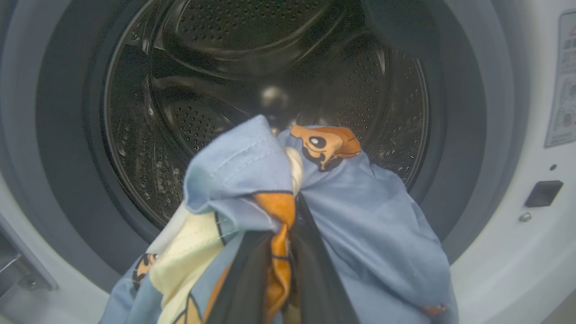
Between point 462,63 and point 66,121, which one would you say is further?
point 66,121

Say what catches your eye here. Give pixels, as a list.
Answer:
- clothes (360, 216)

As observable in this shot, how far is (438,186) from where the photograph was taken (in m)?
0.158

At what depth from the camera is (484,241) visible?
0.538 feet

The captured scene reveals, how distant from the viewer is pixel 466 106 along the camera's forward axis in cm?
12.1

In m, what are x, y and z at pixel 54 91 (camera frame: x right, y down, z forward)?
(-0.135, -0.039, 0.122)

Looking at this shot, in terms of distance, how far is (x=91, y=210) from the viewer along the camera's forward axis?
17.0 centimetres

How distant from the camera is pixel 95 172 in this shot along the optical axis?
0.592 ft

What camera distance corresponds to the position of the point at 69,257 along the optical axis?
5.77 inches

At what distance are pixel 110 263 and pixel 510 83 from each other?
0.942ft

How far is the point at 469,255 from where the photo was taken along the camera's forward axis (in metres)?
0.171

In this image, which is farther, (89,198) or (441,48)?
(89,198)

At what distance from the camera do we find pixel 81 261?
0.153 meters

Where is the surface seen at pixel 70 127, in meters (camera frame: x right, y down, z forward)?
(-0.152, -0.022, 0.149)

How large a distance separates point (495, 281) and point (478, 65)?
193mm

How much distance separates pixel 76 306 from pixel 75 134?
131 mm

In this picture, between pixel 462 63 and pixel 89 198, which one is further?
pixel 89 198

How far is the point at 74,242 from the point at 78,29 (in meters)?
0.140
